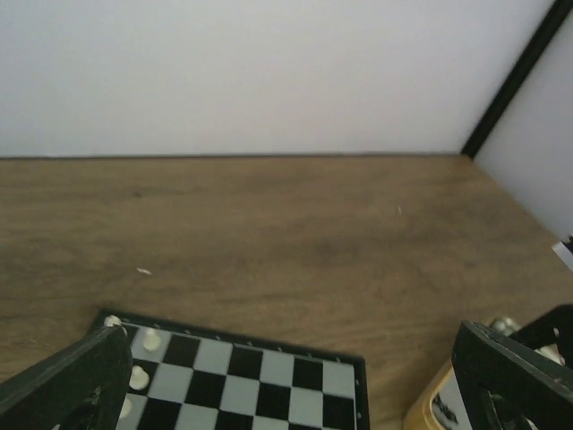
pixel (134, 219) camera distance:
480 mm
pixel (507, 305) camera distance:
500 mm
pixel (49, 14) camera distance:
440 mm
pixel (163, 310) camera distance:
389 mm
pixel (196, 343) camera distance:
352 mm
